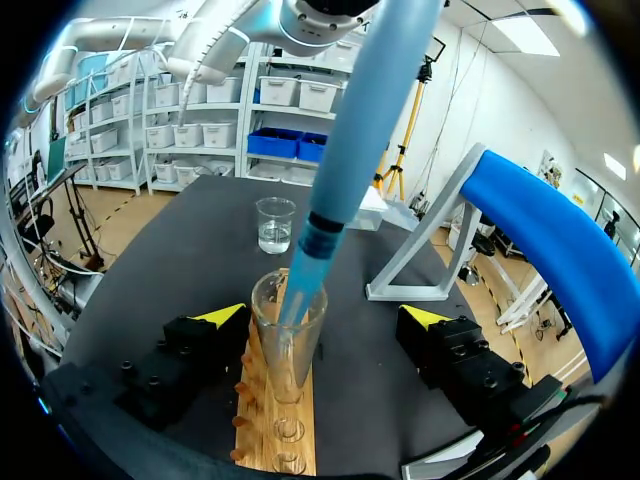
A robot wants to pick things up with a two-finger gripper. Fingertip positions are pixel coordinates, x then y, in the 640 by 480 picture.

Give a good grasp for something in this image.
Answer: [[250, 220], [298, 224]]

